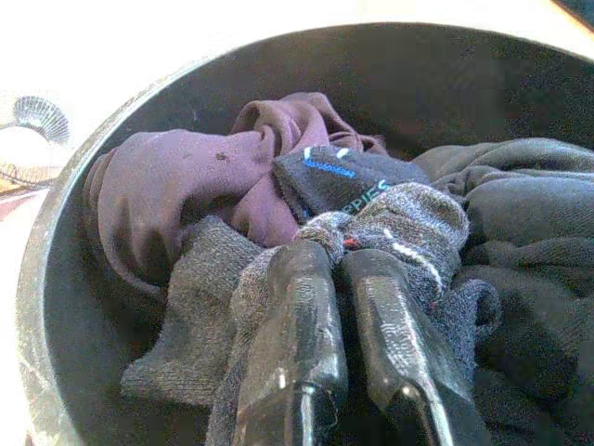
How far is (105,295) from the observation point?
0.16 meters

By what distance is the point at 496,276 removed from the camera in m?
0.12

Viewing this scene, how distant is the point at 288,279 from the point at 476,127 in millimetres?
236

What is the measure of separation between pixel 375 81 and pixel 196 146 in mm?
154

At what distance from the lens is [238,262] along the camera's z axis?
0.12 meters

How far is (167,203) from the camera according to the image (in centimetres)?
14.1

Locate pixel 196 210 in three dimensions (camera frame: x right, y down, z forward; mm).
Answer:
(-41, -5, 149)

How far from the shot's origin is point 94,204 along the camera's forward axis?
15.7 centimetres

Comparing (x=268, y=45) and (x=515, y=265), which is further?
(x=268, y=45)

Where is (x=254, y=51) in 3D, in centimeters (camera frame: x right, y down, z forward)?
(-2.8, -10.3, 22.8)

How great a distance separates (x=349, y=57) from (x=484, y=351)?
206 millimetres

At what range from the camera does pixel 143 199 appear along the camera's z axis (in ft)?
0.47

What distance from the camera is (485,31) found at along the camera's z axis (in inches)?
8.98

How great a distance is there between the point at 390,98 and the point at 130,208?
0.19 meters

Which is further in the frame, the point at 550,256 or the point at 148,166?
the point at 148,166

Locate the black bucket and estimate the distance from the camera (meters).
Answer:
(56, 280), 0.136 meters

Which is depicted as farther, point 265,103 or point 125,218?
point 265,103

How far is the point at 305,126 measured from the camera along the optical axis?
19.0 cm
